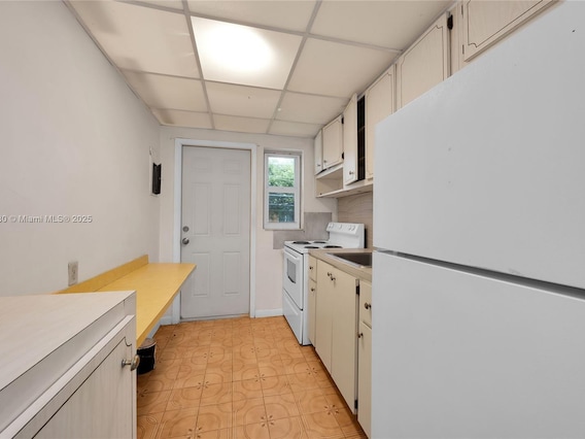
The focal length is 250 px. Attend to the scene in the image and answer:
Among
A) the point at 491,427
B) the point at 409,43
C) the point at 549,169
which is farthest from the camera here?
the point at 409,43

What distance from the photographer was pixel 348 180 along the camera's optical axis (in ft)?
6.72

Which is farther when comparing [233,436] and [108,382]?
[233,436]

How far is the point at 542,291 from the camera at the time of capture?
416mm

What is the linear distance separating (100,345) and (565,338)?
0.88m

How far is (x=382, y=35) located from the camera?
54.0 inches

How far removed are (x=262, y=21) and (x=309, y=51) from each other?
35 cm

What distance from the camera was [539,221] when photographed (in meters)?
0.42

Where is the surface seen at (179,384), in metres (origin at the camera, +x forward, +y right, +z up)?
(1.74, -0.81, -1.18)

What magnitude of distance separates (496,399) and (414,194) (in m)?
0.47

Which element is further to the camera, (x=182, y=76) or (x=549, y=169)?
(x=182, y=76)

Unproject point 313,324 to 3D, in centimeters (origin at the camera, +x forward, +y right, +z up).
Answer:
(212, 18, -90)

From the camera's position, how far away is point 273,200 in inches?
121

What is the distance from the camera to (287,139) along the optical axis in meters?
3.03

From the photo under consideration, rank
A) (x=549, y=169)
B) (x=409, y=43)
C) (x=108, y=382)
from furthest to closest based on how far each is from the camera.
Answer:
(x=409, y=43)
(x=108, y=382)
(x=549, y=169)

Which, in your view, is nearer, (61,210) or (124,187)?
(61,210)

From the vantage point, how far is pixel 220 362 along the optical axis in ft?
6.66

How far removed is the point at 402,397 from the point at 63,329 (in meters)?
0.86

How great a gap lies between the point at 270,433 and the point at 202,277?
1860 mm

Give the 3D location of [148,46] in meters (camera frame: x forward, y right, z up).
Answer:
(1.46, -0.87, 1.04)

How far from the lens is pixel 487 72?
0.50m

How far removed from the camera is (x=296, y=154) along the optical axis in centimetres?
313

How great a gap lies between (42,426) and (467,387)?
0.78 m
